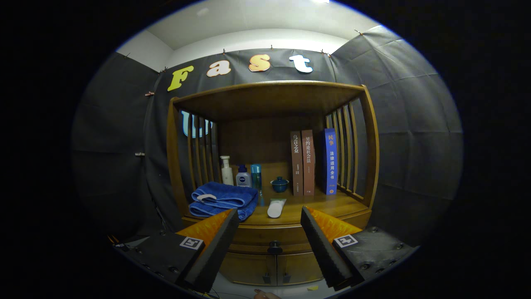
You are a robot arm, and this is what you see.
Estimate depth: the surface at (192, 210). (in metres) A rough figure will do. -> 0.30 meters
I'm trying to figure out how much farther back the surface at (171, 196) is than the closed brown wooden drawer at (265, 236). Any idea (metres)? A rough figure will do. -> 0.66 meters
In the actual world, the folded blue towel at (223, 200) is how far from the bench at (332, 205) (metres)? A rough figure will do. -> 0.31 meters
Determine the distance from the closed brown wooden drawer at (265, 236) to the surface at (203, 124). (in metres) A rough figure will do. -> 0.49 meters
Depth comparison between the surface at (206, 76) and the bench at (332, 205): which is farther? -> the surface at (206, 76)
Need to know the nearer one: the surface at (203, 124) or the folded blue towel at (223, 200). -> the folded blue towel at (223, 200)
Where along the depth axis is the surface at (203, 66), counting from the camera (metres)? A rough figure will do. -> 0.92 meters
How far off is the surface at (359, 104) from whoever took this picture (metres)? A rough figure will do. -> 0.82 meters
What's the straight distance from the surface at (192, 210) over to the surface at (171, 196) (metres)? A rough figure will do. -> 0.93 meters
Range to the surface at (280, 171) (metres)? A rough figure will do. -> 0.63 meters
